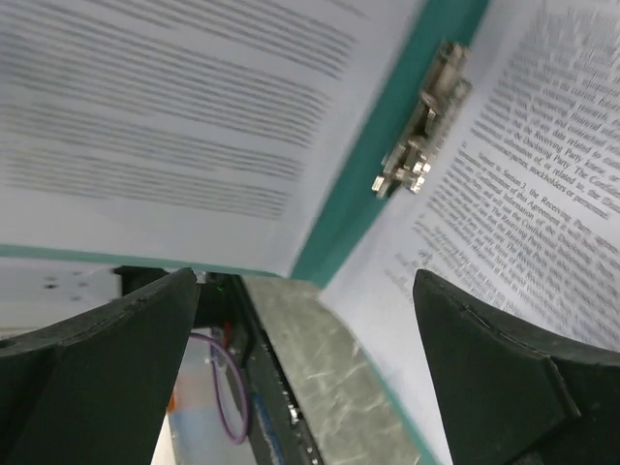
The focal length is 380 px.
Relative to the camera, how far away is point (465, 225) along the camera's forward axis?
205 mm

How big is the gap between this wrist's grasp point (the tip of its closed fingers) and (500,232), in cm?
10.4

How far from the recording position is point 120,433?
93mm

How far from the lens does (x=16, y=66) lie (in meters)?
0.17

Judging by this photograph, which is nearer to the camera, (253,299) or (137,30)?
(137,30)

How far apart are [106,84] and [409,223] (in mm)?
184

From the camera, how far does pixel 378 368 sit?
262 millimetres

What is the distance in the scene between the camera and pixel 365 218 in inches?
10.84

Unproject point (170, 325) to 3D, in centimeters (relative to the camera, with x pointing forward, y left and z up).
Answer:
(12.2, 4.7, -3.1)

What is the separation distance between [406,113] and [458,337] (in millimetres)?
167

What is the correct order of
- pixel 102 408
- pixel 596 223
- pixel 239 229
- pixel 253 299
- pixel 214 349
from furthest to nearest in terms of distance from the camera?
pixel 214 349 > pixel 253 299 > pixel 239 229 > pixel 596 223 > pixel 102 408

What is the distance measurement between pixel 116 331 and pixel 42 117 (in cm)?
15.1

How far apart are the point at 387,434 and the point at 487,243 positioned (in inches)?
5.87

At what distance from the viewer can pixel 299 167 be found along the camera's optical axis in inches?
9.54

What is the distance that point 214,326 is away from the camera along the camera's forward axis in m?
0.53

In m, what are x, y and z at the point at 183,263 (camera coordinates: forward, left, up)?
(0.265, 0.093, -0.023)

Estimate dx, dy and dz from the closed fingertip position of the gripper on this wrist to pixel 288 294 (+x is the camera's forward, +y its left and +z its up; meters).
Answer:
(0.241, 0.025, -0.046)

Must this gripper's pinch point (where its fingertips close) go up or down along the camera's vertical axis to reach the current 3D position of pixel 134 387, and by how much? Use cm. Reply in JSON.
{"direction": "down", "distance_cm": 2.3}

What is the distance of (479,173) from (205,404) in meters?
0.57

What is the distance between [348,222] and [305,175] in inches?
2.09

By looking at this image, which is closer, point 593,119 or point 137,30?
point 593,119

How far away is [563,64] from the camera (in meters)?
0.17

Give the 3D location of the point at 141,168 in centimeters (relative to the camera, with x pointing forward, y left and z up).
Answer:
(21.4, 9.9, 3.5)

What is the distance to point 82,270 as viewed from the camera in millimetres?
411

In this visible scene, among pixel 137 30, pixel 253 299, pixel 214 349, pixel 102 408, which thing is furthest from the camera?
pixel 214 349

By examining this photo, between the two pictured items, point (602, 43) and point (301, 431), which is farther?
point (301, 431)

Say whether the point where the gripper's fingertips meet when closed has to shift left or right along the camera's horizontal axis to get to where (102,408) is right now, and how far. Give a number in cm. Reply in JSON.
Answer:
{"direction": "left", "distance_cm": 4.3}
